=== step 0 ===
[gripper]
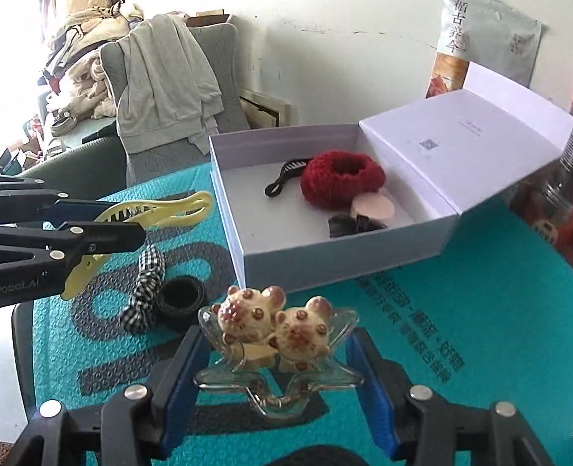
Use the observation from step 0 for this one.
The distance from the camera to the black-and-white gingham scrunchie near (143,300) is 0.21 m.
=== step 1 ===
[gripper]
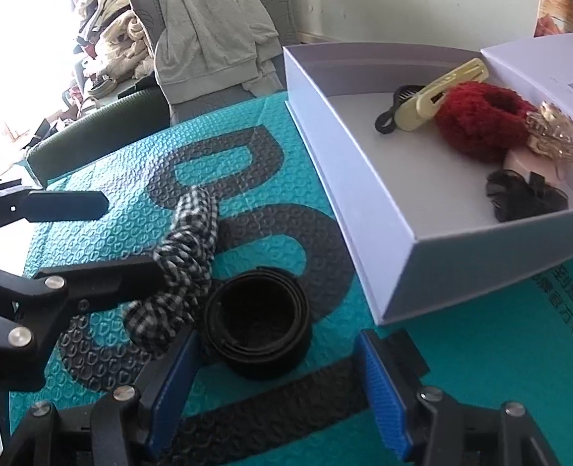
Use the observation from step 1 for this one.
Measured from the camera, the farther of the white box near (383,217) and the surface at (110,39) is the surface at (110,39).
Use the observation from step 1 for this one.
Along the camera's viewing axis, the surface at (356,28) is 0.67 m out.
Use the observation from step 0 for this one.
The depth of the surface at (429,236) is 0.27 m.
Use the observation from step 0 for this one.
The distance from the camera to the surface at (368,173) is 0.33 m.
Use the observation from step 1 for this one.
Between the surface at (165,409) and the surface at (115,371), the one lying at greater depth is the surface at (115,371).
